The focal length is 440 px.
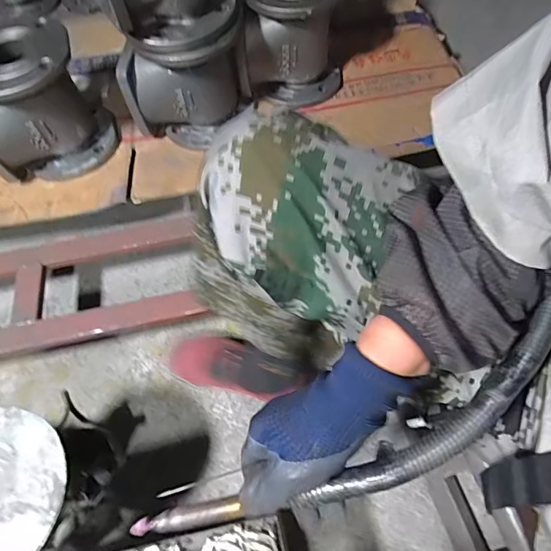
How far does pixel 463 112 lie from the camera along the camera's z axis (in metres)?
0.26

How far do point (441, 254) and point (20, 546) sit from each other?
46.1 centimetres

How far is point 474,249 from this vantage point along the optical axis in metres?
0.28

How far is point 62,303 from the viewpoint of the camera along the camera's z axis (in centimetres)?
80.0

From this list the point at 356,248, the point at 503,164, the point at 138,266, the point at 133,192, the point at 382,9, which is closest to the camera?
the point at 503,164

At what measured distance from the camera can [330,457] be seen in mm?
288

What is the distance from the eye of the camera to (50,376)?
2.447 ft

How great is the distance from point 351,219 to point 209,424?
49.1 centimetres

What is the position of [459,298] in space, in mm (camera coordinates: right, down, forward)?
(118, 14, 278)

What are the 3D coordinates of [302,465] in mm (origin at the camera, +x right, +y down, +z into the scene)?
(18, 123, 291)

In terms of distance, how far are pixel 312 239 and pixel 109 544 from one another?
553 mm

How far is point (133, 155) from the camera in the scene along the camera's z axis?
0.79 metres

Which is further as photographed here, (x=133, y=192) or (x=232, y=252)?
(x=133, y=192)

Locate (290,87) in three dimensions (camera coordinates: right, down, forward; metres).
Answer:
(0.030, -0.359, 0.812)

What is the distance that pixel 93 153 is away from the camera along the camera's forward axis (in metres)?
0.77

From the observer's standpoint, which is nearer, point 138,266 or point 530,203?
point 530,203

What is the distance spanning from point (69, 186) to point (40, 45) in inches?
8.80

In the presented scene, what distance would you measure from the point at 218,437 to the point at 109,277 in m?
0.36

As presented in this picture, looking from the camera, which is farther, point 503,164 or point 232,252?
point 232,252

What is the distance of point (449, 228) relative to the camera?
0.29 meters

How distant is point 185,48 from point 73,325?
1.410 ft

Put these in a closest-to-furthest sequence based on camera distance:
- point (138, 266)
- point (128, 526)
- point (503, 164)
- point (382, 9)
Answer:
point (503, 164), point (128, 526), point (138, 266), point (382, 9)

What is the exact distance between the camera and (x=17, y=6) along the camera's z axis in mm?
970
